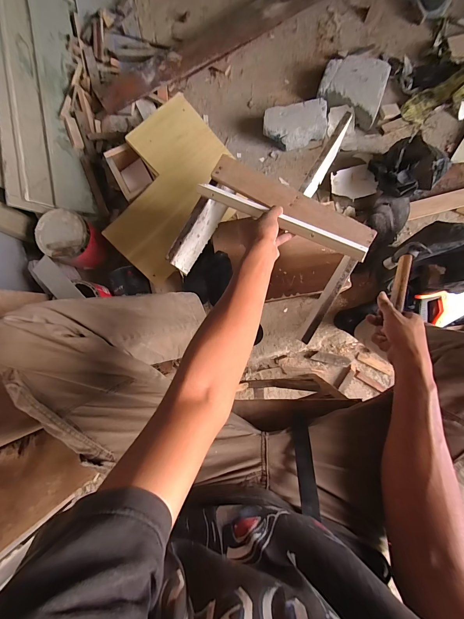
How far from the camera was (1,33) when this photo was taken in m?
0.893

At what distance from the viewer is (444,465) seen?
1.140 feet

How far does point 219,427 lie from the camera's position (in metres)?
0.308

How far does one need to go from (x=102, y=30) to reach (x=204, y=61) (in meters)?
0.423

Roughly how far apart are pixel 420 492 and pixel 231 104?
3.867ft

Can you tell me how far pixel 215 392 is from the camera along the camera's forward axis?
312 mm

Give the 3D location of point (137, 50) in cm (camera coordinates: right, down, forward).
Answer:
(-34.7, -94.9, 103.8)

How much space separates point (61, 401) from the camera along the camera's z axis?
0.402 metres

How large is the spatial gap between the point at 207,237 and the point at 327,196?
46.9 cm

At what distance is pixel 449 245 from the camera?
69.3 cm

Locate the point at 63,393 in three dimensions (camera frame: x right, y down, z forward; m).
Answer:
(-0.240, 0.119, 0.403)

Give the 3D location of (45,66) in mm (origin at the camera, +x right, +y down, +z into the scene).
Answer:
(-639, -833, 968)

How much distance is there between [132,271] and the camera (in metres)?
0.892

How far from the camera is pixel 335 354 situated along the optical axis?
913 millimetres

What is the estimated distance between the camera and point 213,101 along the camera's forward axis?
1.011 m

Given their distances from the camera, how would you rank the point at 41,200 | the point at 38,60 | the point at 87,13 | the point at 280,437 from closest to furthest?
1. the point at 280,437
2. the point at 41,200
3. the point at 38,60
4. the point at 87,13

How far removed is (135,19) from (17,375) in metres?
1.348

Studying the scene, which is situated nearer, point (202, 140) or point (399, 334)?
point (399, 334)

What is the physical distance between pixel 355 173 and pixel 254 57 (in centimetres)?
56.7

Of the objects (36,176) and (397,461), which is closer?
(397,461)

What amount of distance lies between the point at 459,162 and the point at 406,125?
0.209 meters

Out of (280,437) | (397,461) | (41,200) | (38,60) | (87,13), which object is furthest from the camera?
(87,13)

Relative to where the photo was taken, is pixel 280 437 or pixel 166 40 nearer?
pixel 280 437
